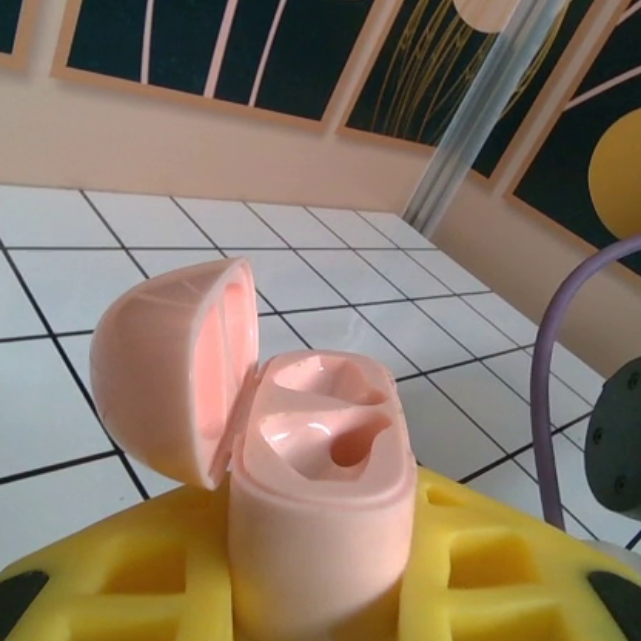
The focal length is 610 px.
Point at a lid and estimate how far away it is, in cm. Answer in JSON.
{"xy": [173, 349], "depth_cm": 6.6}
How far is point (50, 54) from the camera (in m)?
0.482
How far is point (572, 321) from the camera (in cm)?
80.3
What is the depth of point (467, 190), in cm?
90.3
